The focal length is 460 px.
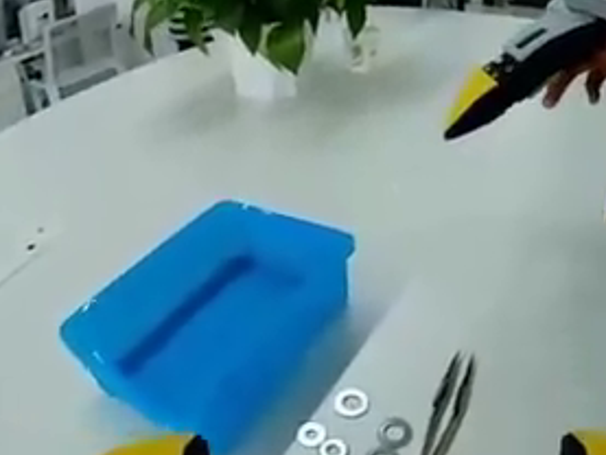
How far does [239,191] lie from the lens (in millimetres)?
482

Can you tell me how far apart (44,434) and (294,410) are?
0.169 meters

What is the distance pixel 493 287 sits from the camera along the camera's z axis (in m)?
0.314

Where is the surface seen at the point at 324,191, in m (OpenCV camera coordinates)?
(0.022, -0.036, 0.461)

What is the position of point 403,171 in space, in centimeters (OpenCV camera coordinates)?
(10.6, -5.9, 47.9)

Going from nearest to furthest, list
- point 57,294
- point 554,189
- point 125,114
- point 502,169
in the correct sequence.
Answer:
point 57,294 → point 554,189 → point 502,169 → point 125,114

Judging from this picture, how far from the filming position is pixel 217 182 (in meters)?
0.505

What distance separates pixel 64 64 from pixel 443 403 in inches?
104.65

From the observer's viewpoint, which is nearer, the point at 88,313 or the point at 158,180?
the point at 88,313

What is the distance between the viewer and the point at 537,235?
0.361m

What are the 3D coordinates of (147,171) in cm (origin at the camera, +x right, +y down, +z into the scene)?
(-19.5, -6.8, 55.3)

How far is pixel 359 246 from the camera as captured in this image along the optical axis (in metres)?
0.378

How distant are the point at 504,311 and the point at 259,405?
17.5cm

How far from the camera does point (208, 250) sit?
0.346m

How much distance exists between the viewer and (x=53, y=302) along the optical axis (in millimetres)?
358

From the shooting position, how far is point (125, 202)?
49.2 centimetres

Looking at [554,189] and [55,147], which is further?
[55,147]

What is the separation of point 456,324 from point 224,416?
0.162 meters

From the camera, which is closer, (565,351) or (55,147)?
(565,351)

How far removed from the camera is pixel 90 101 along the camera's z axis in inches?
35.94

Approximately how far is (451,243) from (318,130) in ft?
0.960

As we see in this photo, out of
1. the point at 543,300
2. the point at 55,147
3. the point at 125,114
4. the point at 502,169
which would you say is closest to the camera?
the point at 543,300

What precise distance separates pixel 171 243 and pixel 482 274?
229 millimetres
